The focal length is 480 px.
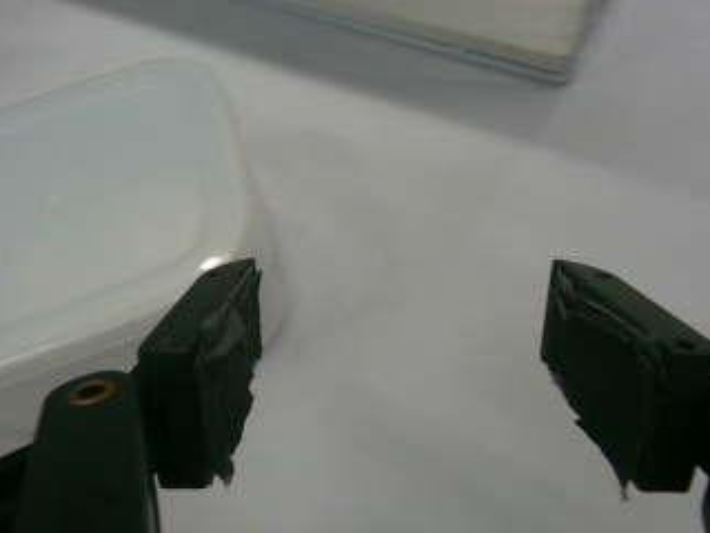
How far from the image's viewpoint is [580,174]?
0.695ft

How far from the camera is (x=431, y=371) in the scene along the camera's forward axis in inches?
6.99

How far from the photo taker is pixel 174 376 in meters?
0.07

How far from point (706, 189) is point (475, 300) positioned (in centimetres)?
11.1

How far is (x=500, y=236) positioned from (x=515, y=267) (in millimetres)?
16

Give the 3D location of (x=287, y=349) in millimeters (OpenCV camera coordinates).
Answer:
(-26, 33, 190)

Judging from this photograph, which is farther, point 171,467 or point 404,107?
point 404,107

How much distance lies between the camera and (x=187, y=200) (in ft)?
0.49

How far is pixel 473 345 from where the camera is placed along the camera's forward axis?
18.0cm

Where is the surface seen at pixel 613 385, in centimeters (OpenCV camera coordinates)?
(4.1, 1.9, 7.6)

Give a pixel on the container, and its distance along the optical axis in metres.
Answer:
(58, 223), 0.153 metres

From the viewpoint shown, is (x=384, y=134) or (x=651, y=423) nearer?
(x=651, y=423)

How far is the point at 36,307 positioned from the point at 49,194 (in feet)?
0.14

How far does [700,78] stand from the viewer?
228 millimetres

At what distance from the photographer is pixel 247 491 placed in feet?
0.55

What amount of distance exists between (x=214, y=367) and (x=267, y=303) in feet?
0.42

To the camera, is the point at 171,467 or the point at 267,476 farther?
the point at 267,476

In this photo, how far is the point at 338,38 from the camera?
0.921 feet
